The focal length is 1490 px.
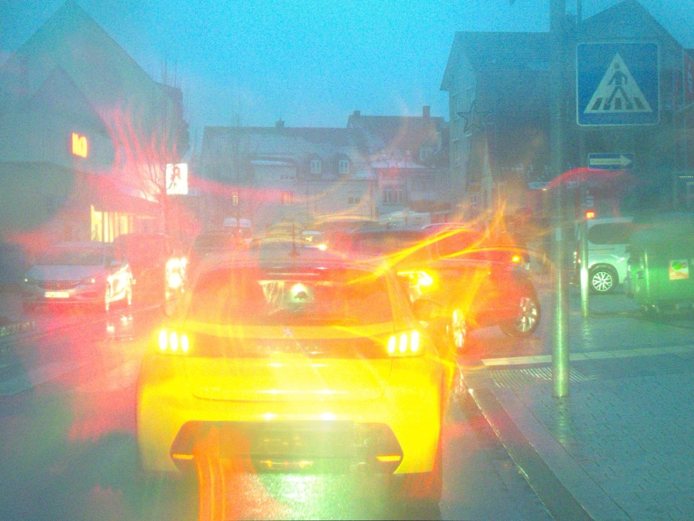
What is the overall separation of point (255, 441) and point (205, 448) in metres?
0.27

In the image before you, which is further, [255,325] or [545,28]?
[545,28]

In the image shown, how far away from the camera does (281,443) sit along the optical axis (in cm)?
763

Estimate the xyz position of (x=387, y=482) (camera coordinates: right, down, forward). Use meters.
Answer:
(0.21, 1.13, 7.66)

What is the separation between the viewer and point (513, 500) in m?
8.82

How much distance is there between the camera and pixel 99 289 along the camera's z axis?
30403mm

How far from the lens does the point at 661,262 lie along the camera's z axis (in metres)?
24.2

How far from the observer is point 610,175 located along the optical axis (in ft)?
84.0

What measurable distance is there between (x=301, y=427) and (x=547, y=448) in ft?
11.9

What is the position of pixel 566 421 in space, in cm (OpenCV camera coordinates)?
(180, 131, 1222)

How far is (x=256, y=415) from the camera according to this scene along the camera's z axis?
7.66 m

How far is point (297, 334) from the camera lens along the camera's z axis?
769 cm

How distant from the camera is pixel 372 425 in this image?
7.67 meters

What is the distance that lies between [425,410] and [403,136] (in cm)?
591

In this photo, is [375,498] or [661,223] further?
[661,223]

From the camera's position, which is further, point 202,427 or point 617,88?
point 617,88

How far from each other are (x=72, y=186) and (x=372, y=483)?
124 feet

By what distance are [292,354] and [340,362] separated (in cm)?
25

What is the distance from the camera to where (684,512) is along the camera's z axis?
320 inches

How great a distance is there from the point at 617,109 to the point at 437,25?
1.78 m

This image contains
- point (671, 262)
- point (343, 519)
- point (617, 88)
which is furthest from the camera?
point (671, 262)

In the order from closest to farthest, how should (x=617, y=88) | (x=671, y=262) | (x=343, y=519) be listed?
(x=343, y=519)
(x=617, y=88)
(x=671, y=262)

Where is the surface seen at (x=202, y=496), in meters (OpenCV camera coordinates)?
(-0.74, 1.20, 7.63)
